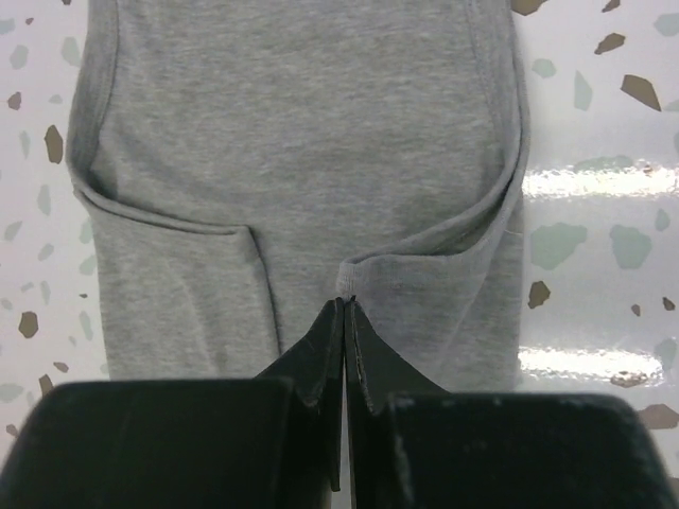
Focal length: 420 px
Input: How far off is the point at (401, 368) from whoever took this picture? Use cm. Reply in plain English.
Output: The range from the camera to the point at (401, 368) is 8.6cm.
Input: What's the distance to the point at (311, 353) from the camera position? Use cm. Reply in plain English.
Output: Measured from the camera, the point at (311, 353) is 9.4cm away.
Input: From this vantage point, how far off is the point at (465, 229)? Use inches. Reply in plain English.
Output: In this image, the depth of the point at (465, 229) is roughly 7.1in.
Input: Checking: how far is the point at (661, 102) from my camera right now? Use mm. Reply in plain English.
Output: The point at (661, 102) has a depth from the camera of 159mm.
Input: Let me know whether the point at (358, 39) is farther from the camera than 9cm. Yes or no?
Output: yes
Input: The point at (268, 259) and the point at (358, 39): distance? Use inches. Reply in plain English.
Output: The point at (268, 259) and the point at (358, 39) sit about 4.3in from each other.
